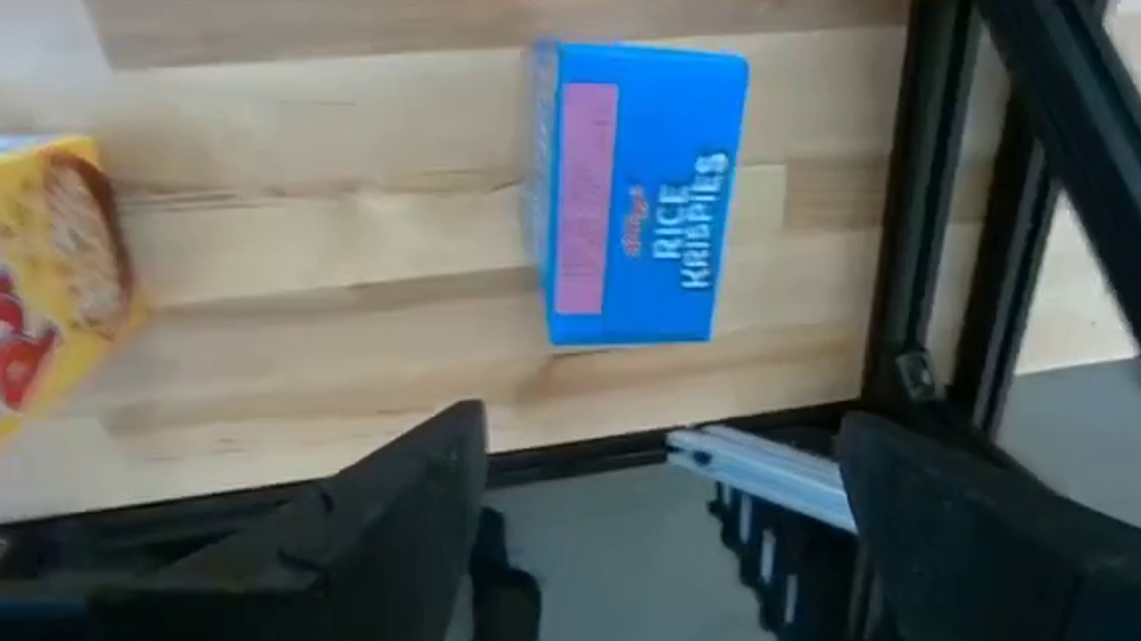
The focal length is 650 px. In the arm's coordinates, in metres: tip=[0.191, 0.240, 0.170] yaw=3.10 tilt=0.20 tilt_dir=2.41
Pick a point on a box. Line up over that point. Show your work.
Box: at (635, 104)
Where the gripper would land: (601, 267)
Gap right in the image ≈ 0.008 m
Gap up in the image ≈ 0.042 m
Image right, in the arm's axes = (cos(yaw), sin(yaw)) = (cos(3.10), sin(3.10)) = (-0.999, 0.042)
Image up, in the arm's axes = (-sin(yaw), cos(yaw)) = (-0.042, -0.999)
Move = gap right × image right + gap up × image up = 0.008 × (-0.999, 0.042) + 0.042 × (-0.042, -0.999) = (-0.010, -0.042) m
New position = tip + move = (0.191, 0.240) + (-0.010, -0.042) = (0.181, 0.198) m
Length of the move = √((-0.010)² + (-0.042)²) = 0.043 m
Lined up before moving (within 0.02 m)? 0.043 ≥ 0.02, so no
